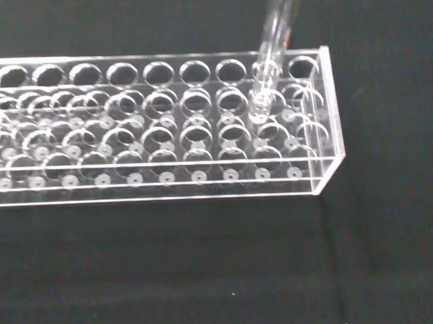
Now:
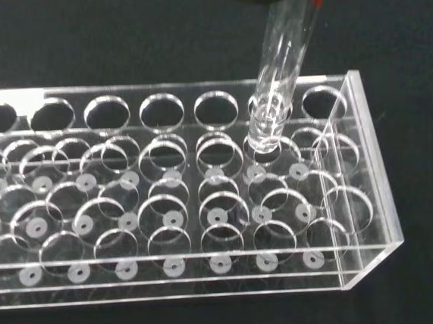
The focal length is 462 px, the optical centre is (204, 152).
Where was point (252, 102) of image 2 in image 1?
[255, 67]
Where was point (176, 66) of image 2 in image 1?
[202, 35]
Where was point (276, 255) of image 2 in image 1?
[269, 171]
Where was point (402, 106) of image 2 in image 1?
[371, 69]
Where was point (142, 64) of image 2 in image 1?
[176, 32]
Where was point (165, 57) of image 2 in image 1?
[194, 26]
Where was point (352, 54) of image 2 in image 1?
[338, 27]
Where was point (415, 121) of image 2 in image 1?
[379, 80]
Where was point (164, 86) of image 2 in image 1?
[197, 54]
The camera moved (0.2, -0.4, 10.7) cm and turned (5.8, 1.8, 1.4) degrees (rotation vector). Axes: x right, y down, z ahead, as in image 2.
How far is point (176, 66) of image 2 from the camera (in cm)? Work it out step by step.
Match in image 1: (202, 35)
Lens distortion: small
Without the rotation = (202, 35) rotated by (-5.8, -1.8, -1.4) degrees = (185, 84)
Shift in y = 84 - 66 = 18 px
Pixels from centre = 84 - 152 = -68 px
Depth = (focal length * move down - pixels from centre * move ahead) / shift = (462 * (-0.4) - (-68) * 10.7) / 18 = (-184.8 - (-727.6)) / 18 = 542.8 / 18 = 30.2 cm
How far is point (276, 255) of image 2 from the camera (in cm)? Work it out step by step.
Match in image 1: (269, 171)
Lens distortion: small
Without the rotation = (269, 171) rotated by (-5.8, -1.8, -1.4) degrees = (256, 217)
Shift in y = 217 - 255 = -38 px
Pixels from centre = 217 - 152 = 65 px
Depth = (focal length * move down - pixels from centre * move ahead) / shift = (462 * (-0.4) - 65 * 10.7) / (-38) = (-184.8 - 695.5) / (-38) = -880.3 / (-38) = 23.2 cm
